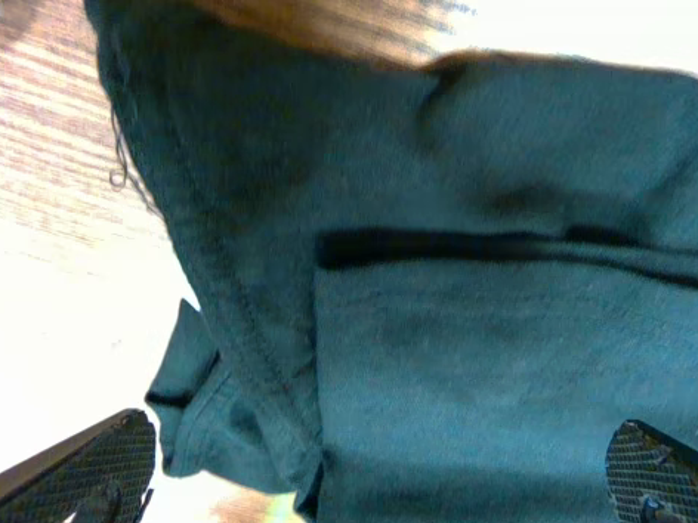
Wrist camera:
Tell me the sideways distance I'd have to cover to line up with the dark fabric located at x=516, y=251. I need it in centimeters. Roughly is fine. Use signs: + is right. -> 4
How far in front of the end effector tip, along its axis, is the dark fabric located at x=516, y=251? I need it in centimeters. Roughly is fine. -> 7
